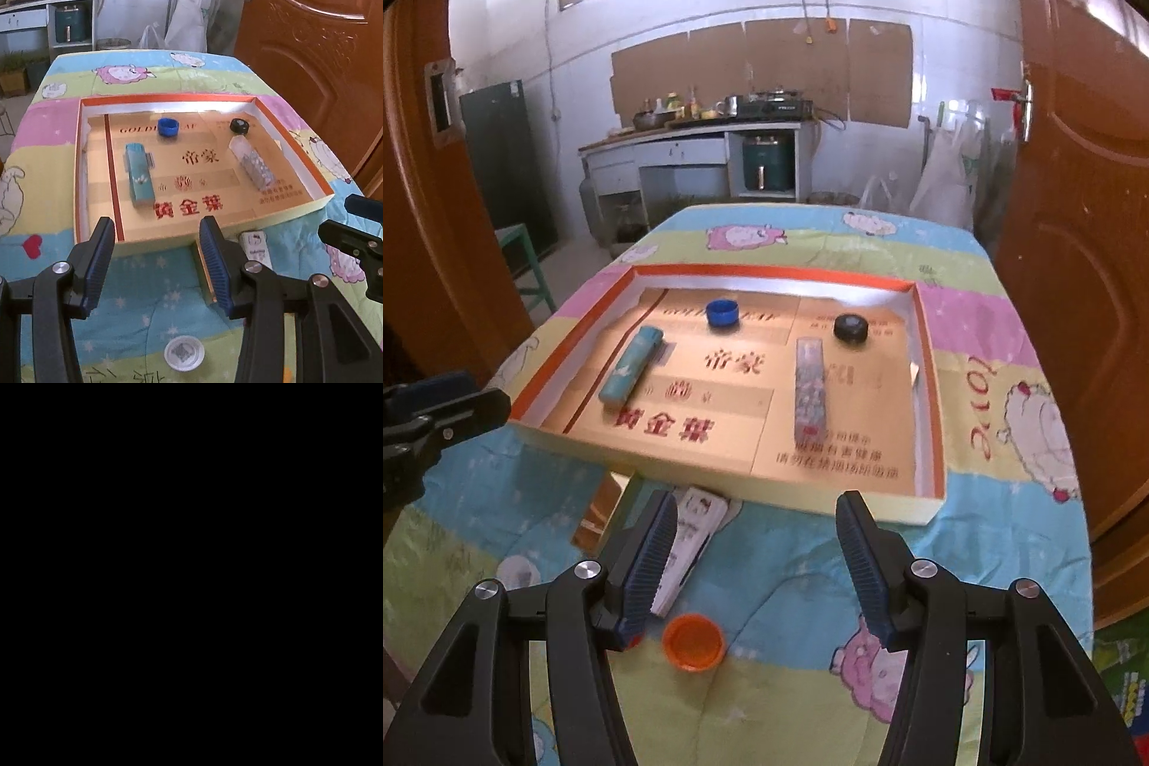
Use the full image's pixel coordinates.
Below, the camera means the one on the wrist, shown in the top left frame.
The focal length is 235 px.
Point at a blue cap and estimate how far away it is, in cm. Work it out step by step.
Location: (168, 126)
Endpoints: (156, 126), (178, 129)
Span in the image = sqrt((178 - 156)^2 + (129 - 126)^2) = 22 px
Actual span: about 3.1 cm
Distance from the camera = focal length * actual span / span in the image = 235 * 3.1 / 22 = 33.1 cm
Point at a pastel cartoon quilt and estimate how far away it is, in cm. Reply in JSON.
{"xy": [145, 306], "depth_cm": 16.7}
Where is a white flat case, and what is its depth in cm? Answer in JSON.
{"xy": [256, 247], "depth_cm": 20.5}
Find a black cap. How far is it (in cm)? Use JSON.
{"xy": [239, 126], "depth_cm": 34.0}
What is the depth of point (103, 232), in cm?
10.3
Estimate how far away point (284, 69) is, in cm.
75.2
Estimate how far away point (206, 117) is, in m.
0.37
